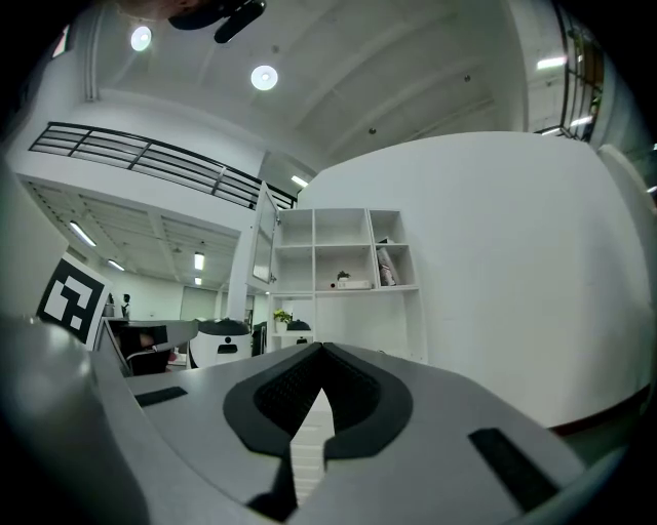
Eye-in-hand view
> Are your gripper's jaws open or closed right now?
closed at the tip
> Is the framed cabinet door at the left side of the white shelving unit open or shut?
open
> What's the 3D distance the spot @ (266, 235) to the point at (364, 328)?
about 117 centimetres
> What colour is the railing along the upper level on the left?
black
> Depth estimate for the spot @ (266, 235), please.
about 92 centimetres
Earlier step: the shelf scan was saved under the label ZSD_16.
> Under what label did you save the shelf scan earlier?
ZSD_16
